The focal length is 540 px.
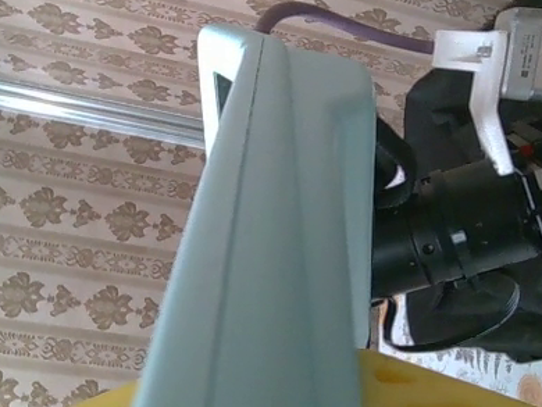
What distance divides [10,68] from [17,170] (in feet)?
0.538

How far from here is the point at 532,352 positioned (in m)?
0.429

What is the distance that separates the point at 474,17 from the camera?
64.2cm

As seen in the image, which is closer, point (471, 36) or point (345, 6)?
point (471, 36)

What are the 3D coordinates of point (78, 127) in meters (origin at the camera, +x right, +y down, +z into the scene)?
(-0.333, -0.133, 0.936)

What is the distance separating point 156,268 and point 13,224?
0.235 m

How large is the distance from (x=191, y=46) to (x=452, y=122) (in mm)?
390

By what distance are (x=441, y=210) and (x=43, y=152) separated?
79.4 cm

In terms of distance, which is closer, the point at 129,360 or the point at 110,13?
the point at 110,13

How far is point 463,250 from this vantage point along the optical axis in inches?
10.62

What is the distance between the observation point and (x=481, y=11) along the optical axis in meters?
0.633

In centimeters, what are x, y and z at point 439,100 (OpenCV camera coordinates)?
(18.5, -11.3, 58.6)

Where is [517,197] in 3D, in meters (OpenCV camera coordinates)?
(0.119, -0.003, 0.258)

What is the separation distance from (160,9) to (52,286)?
45.7 cm

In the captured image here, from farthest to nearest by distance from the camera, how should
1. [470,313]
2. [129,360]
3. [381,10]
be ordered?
[129,360], [381,10], [470,313]

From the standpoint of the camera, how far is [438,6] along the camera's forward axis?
2.076 feet

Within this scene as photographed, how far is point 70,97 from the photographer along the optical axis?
913mm

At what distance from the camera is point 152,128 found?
94.7 centimetres

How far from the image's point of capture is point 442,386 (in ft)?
0.248

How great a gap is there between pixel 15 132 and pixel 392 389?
95.3 centimetres

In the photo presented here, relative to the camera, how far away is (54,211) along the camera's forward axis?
88.5 cm

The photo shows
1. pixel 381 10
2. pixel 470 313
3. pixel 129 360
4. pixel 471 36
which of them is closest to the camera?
pixel 471 36

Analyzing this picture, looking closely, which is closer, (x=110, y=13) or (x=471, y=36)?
(x=471, y=36)
